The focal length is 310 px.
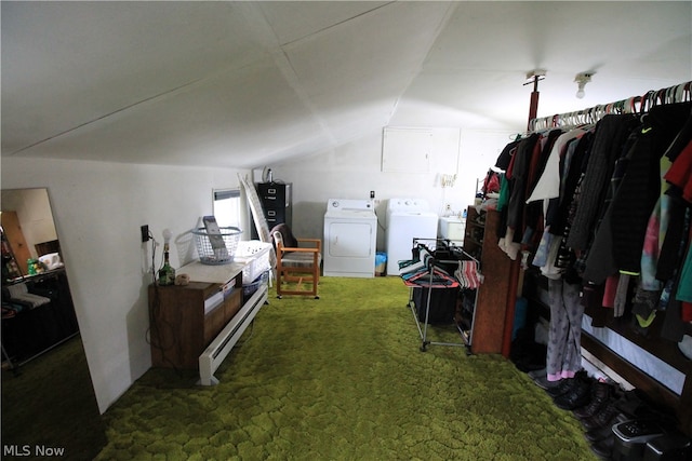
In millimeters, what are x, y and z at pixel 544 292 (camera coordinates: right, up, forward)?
(1633, -507, 2527)

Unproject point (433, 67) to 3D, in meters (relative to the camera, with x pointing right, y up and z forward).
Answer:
(0.60, 1.12, 2.10)

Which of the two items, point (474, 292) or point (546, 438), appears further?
point (474, 292)

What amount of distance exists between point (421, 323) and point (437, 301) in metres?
0.27

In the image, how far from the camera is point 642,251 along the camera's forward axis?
1.15 meters

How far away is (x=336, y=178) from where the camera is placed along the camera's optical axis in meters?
4.80

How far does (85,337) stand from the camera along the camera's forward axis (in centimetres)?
163

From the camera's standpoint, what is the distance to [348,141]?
15.4ft

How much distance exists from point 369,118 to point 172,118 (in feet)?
7.81

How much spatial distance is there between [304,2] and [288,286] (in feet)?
11.0

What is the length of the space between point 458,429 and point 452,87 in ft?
8.34

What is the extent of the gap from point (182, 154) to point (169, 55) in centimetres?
141

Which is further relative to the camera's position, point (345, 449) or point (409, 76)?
point (409, 76)

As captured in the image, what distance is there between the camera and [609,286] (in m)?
1.33

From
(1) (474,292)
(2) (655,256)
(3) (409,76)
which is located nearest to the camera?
(2) (655,256)

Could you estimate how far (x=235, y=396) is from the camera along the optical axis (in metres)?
1.95

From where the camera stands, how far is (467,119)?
13.4 feet

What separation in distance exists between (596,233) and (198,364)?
2.45 meters

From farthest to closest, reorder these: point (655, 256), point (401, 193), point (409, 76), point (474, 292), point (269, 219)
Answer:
point (401, 193), point (269, 219), point (474, 292), point (409, 76), point (655, 256)

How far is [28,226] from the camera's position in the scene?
1.32 m

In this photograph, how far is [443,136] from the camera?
469cm

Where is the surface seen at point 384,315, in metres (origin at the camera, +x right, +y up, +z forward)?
(0.39, -0.87, 3.13)

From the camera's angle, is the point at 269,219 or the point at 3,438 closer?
the point at 3,438
